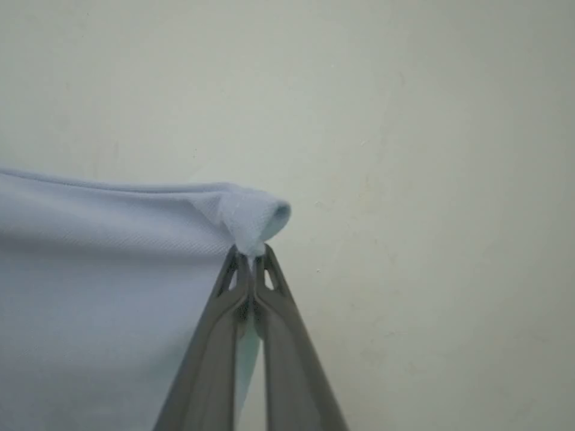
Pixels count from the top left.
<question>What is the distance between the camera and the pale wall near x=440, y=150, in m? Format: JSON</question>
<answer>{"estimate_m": 0.238}</answer>
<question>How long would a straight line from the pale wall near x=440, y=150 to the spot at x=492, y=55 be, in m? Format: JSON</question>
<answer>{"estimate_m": 0.073}</answer>
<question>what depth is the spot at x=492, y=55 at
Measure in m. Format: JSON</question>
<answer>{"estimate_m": 0.220}</answer>
